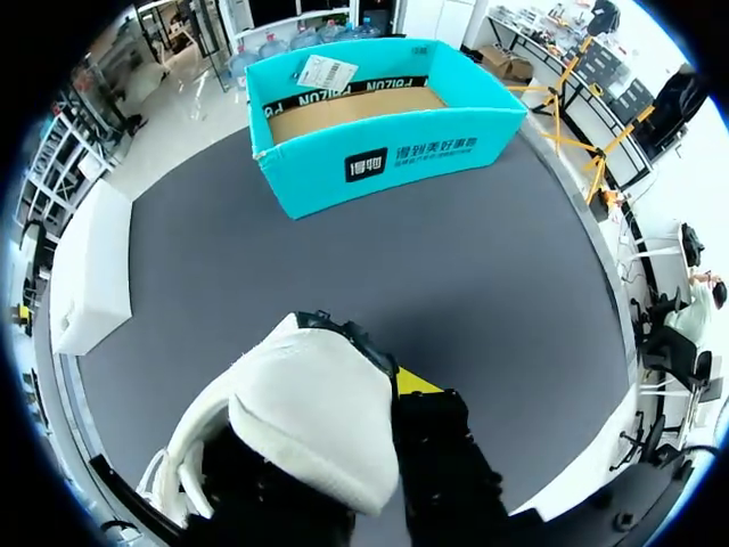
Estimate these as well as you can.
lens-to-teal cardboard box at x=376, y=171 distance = 31.1 cm
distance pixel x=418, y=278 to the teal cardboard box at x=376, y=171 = 16.5 cm
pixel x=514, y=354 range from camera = 32.9 cm
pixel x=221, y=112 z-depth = 39.9 cm
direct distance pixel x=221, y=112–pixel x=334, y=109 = 32.7 cm
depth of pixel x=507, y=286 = 35.3 cm
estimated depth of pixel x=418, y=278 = 34.3 cm
